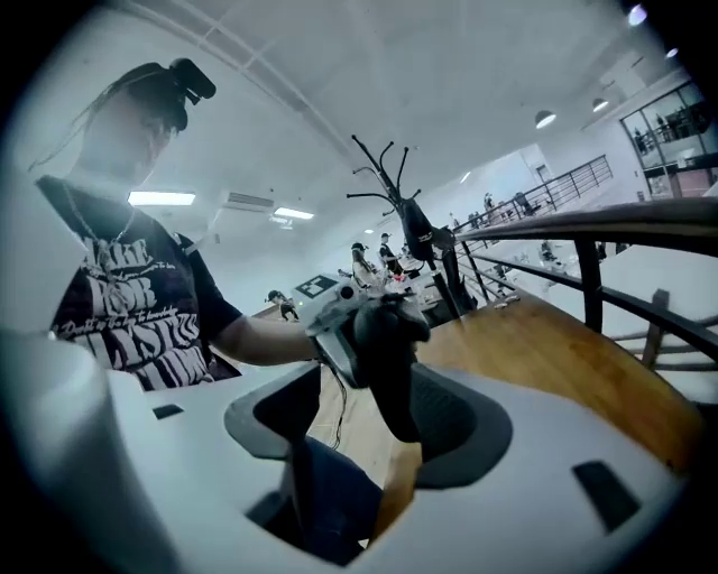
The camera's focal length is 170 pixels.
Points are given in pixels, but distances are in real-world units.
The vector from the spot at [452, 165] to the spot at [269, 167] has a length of 167.0 inches.
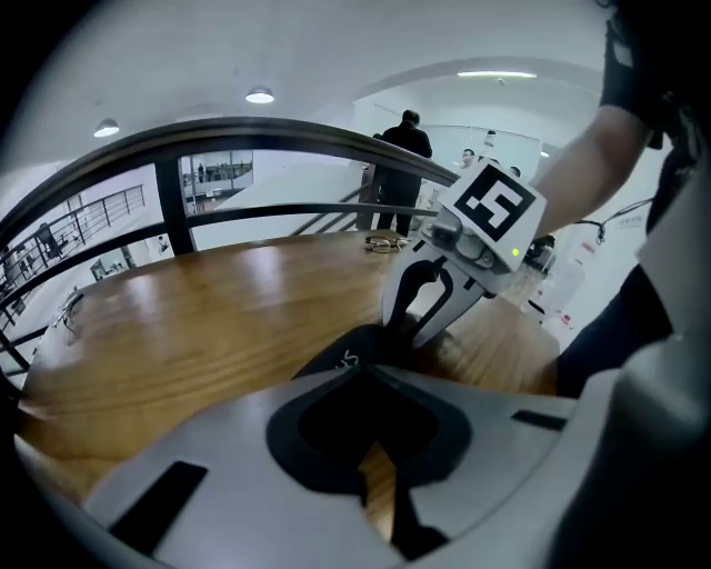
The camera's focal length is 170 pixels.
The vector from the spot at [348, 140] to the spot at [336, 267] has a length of 15.3 inches.
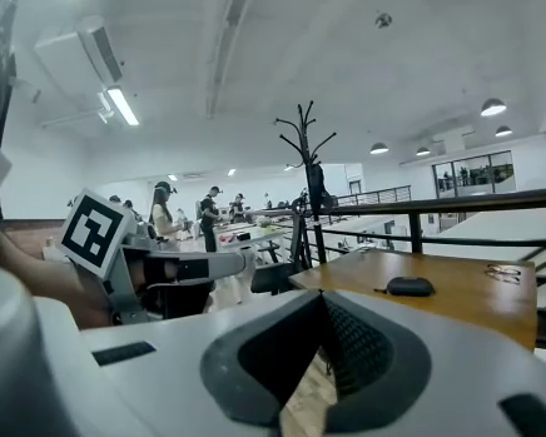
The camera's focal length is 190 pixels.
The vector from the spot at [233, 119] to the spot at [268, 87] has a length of 50.7 inches.
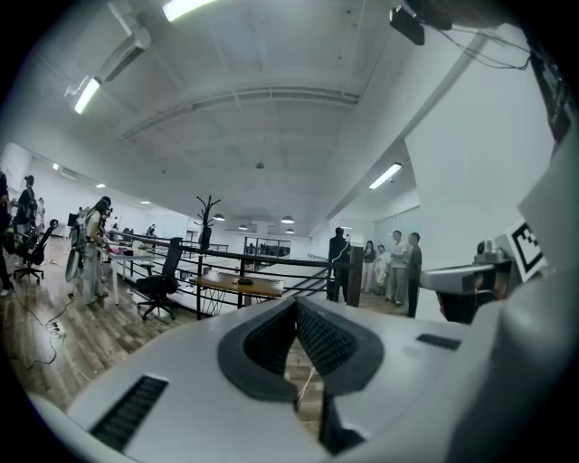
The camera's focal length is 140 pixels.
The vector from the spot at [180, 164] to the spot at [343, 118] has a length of 197.2 inches.
